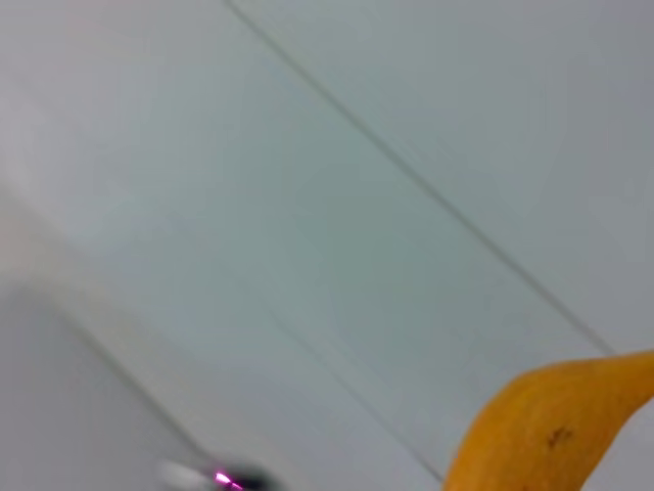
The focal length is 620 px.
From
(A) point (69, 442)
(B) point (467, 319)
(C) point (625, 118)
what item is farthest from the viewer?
(A) point (69, 442)

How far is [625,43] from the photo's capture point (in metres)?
0.378

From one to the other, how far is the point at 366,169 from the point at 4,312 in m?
1.122

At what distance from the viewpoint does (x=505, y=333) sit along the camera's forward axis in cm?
57.9

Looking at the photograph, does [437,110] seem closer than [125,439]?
Yes

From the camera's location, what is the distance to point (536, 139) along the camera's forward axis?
0.447m

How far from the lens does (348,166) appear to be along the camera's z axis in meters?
0.577

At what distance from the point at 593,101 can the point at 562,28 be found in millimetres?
53

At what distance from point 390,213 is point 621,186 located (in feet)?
0.683

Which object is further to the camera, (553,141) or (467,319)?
(467,319)

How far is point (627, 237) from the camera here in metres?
0.451

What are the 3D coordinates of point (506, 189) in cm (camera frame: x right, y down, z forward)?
(13.5, -4.5, 48.6)

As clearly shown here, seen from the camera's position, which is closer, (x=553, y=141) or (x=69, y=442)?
(x=553, y=141)

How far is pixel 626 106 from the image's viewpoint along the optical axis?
400mm

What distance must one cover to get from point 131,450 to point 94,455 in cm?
7.4

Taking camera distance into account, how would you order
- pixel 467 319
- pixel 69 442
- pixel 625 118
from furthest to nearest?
pixel 69 442, pixel 467 319, pixel 625 118

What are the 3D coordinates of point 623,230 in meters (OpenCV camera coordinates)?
(0.209, -0.012, 0.450)

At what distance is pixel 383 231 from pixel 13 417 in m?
1.079

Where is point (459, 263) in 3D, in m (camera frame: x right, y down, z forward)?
(0.114, 0.014, 0.564)

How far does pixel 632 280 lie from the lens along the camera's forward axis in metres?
0.467

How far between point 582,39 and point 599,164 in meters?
0.088

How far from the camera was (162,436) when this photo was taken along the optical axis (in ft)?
4.440

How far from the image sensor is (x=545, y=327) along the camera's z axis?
54.3cm
